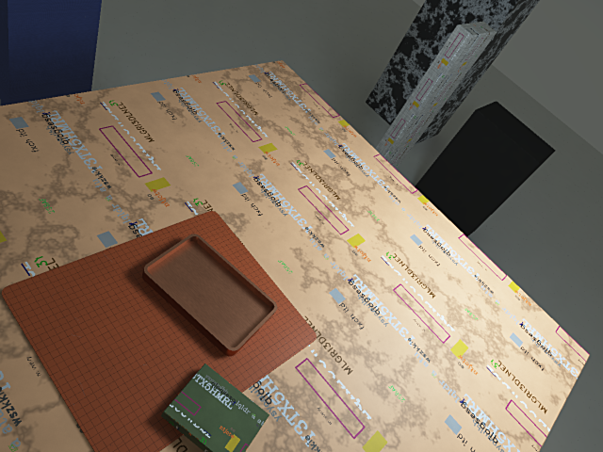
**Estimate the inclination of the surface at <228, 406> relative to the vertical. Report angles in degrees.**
90 degrees

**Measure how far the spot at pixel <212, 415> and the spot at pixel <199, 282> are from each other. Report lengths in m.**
0.207 metres

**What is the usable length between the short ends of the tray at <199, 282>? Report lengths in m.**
0.175 metres

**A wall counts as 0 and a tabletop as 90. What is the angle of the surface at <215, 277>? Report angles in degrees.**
90 degrees

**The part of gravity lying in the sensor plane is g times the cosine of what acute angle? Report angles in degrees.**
43 degrees

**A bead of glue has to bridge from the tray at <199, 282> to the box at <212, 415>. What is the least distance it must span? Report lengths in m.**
0.037 metres

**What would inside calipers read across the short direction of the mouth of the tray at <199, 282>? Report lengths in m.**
0.107 metres

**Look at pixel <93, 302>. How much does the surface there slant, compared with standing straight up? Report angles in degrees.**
90 degrees

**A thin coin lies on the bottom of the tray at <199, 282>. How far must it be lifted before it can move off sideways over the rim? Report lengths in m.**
0.013 metres

